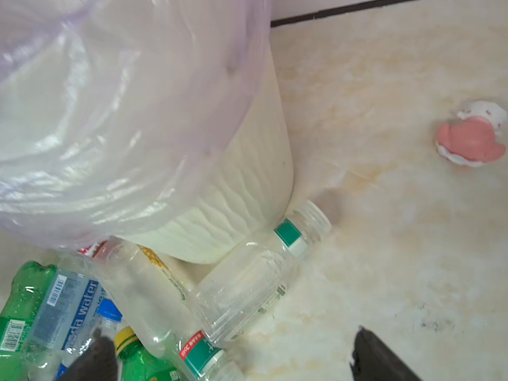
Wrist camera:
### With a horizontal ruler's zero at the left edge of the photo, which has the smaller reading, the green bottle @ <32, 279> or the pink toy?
The green bottle.

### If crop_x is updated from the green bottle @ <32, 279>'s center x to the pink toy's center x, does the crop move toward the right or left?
Right.

